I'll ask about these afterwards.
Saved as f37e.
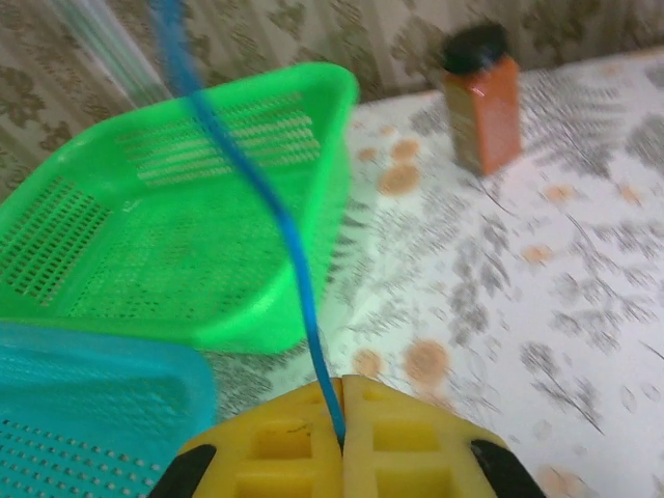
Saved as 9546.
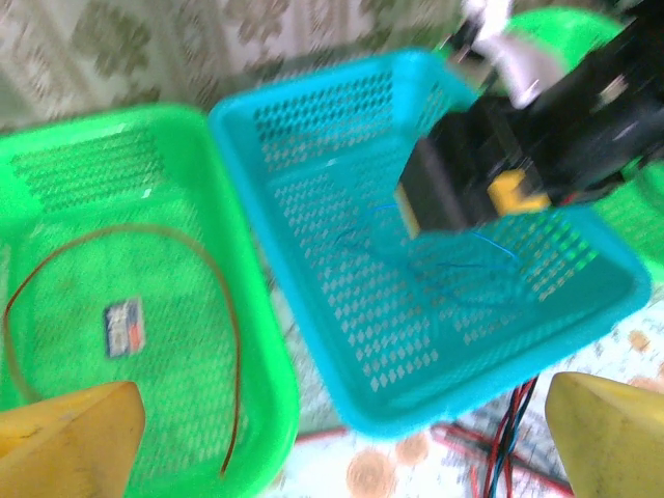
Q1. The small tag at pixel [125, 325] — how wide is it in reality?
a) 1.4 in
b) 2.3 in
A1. a

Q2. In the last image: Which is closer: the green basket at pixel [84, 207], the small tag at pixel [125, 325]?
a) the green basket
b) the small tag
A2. b

